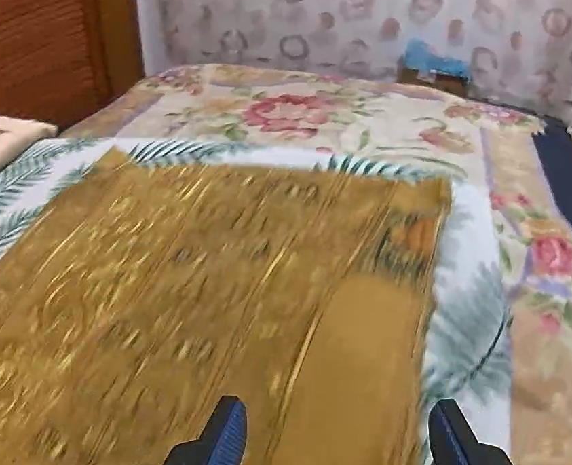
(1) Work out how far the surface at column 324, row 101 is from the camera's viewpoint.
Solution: 124.1 cm
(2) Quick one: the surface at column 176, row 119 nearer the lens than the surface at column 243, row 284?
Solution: no
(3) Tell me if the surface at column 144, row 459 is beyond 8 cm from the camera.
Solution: yes
